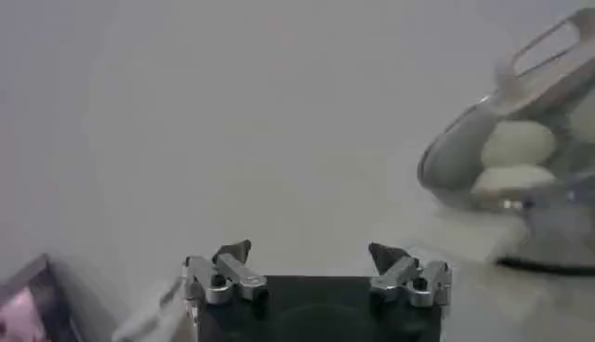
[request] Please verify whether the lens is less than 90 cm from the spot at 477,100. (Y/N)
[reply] Y
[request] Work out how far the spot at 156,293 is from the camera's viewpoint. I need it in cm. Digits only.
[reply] 59.4
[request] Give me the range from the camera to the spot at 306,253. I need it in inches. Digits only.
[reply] 26.0
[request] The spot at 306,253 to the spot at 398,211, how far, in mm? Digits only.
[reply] 213
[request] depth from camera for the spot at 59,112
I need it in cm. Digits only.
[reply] 63.3
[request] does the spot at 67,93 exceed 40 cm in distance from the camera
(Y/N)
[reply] Y
